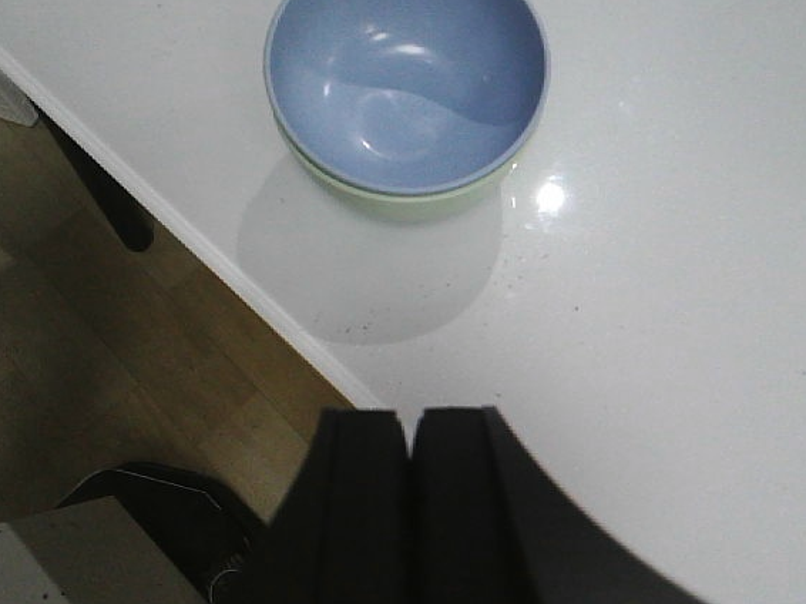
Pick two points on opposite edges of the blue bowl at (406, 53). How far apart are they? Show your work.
Real size ≈ 13.2 cm
Edge pixels: (265, 71), (546, 71)
Apparent size = 546 - 265 = 281 px
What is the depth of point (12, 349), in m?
1.194
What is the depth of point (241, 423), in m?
1.134
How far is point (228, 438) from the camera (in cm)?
112.6
